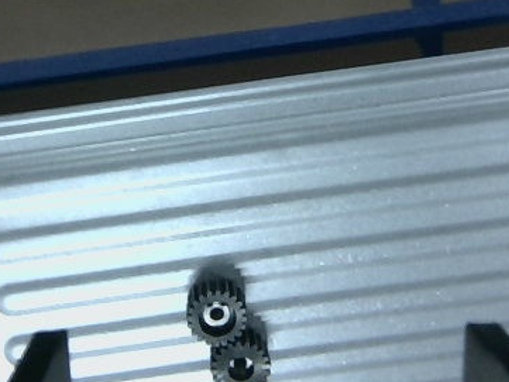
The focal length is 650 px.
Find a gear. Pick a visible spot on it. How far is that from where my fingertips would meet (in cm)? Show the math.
Where the fingertips would meet: at (264, 347), depth: about 16.0 cm
Gear: at (216, 307), depth: about 23.5 cm
Forward = object depth - fingertip depth = 23.5 - 16.0 = 7.5 cm
Right of the fingertips: about -1.2 cm
Down from the fingertips: about 1.4 cm
Distance = sqrt(forward^2 + right^2 + down^2) = sqrt(7.5^2 + (-1.2)^2 + 1.4^2) = 7.7 cm
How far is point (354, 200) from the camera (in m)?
0.237
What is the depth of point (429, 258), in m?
0.241
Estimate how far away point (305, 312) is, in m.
0.243
